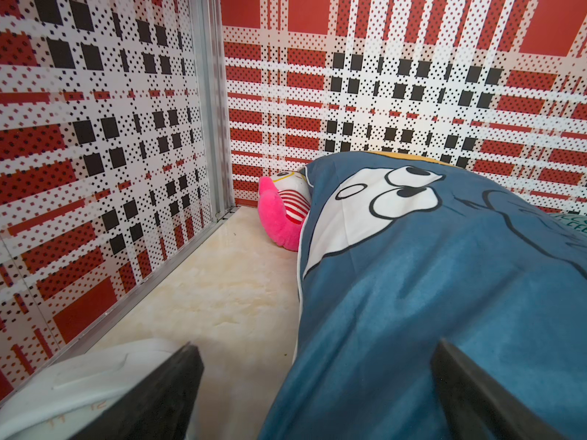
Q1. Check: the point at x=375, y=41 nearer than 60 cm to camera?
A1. Yes

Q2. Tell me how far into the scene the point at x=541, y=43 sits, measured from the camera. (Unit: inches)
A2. 13.6 in from the camera.

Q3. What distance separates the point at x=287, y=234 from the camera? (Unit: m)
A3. About 0.383 m.

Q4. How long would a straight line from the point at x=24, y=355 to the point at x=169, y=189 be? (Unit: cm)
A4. They're about 24.0 cm apart.

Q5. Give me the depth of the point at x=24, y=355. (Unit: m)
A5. Roughly 0.270 m.

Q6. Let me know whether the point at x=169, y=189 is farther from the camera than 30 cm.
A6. Yes

